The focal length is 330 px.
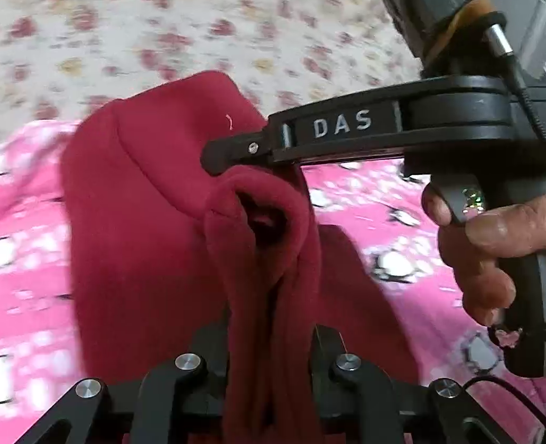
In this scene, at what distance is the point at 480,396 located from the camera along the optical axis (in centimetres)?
22.2

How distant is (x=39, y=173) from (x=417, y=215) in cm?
47.3

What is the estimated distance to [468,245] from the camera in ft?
0.36

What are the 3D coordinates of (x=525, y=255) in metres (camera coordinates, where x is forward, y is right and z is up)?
(0.096, 0.096, -0.012)

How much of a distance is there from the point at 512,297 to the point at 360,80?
521 mm

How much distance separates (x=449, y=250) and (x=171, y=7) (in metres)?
0.40

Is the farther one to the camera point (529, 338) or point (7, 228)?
point (7, 228)

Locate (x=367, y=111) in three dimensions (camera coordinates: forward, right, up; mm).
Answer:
(81, 25, 30)

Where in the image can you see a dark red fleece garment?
(142,216)

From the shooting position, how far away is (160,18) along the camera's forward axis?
1.068ft

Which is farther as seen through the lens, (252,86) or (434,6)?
(252,86)

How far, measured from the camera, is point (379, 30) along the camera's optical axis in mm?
554

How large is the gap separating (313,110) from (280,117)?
0.035 ft

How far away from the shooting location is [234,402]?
0.239 ft

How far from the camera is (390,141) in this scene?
79 mm

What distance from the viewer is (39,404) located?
145 mm

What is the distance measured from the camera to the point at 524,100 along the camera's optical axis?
0.234 feet

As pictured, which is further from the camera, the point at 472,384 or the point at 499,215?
the point at 472,384
